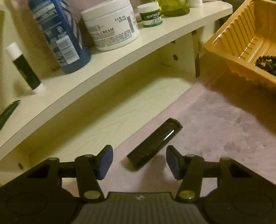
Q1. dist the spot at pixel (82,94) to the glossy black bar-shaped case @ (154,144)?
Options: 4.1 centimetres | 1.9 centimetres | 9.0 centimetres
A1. 9.0 centimetres

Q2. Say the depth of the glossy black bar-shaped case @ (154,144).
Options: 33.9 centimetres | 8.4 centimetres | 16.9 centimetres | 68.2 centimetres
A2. 16.9 centimetres

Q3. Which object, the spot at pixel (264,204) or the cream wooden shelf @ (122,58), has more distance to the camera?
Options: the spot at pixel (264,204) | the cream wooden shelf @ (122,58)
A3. the cream wooden shelf @ (122,58)

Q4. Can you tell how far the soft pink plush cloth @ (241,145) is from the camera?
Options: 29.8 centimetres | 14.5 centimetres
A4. 14.5 centimetres

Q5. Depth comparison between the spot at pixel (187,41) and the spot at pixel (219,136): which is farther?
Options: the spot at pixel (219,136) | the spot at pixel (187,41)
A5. the spot at pixel (187,41)

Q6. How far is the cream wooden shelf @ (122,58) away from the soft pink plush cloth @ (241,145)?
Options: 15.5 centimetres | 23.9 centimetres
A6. 15.5 centimetres

